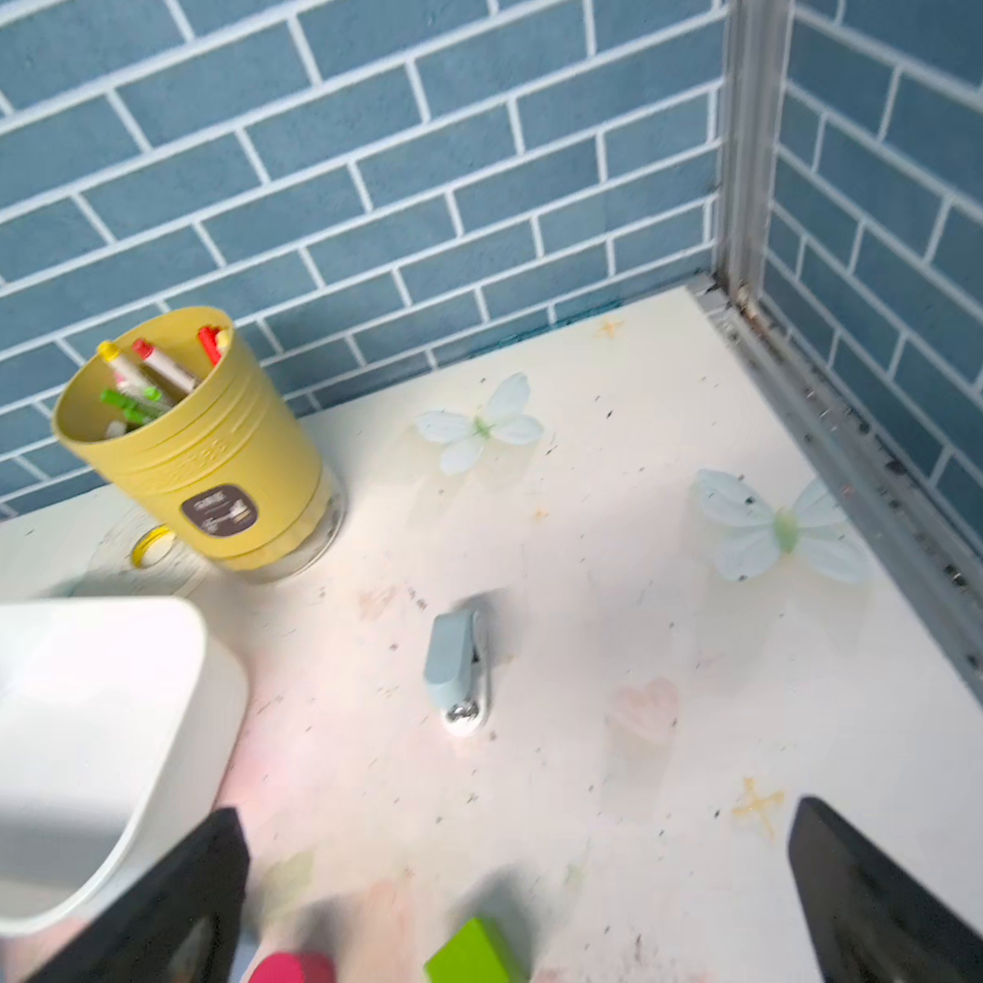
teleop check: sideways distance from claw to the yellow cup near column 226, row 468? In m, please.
0.176 to the left

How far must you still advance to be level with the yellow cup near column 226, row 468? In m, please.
0.254

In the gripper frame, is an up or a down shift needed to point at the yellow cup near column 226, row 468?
down

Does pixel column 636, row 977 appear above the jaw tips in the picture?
no

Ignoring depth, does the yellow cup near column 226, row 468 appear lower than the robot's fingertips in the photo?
no

